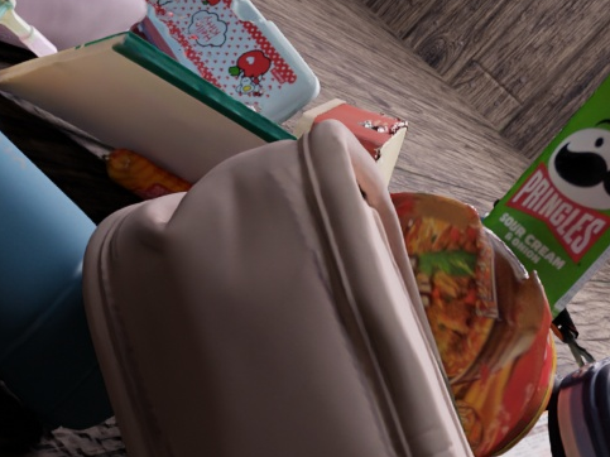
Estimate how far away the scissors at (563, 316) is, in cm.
85.9
